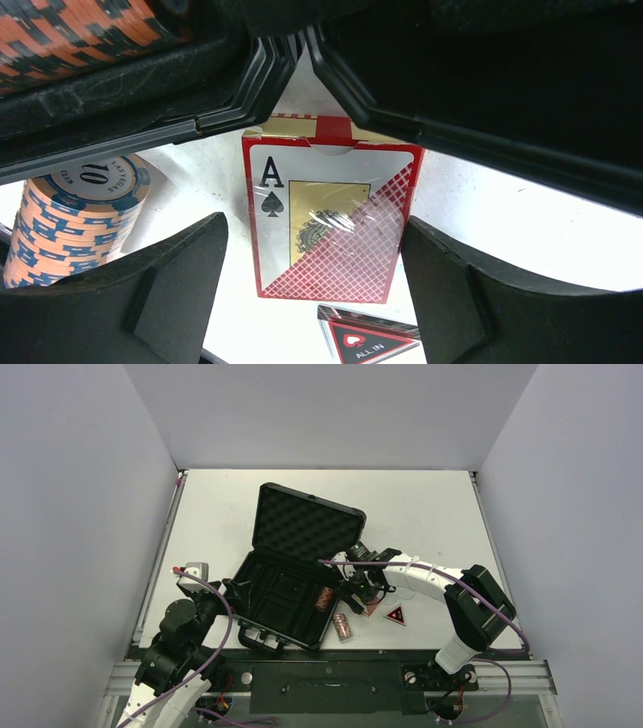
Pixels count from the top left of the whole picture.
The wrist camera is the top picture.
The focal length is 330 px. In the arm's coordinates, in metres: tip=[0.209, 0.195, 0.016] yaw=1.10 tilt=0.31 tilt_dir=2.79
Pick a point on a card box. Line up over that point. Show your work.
Card box: pixel (327, 216)
Spot straight below the gripper: (312, 221)
Error right in the picture ≈ 0.008 m
Error up in the picture ≈ 0.012 m
Picture right, in the arm's axes = (cos(yaw), sin(yaw)) = (cos(1.10), sin(1.10)) = (0.454, 0.891)
Picture up, in the arm's axes = (-sin(yaw), cos(yaw)) = (-0.891, 0.454)
Move = error right * picture right + error up * picture up = 0.008 * (0.454, 0.891) + 0.012 * (-0.891, 0.454) = (-0.007, 0.013) m
Goal = tip + move = (0.209, 0.195) + (-0.007, 0.013) = (0.202, 0.208) m
Distance to move = sqrt((-0.007)^2 + 0.013^2) = 0.015 m
Lined up to begin with (within 0.02 m)? 0.015 < 0.02, so yes
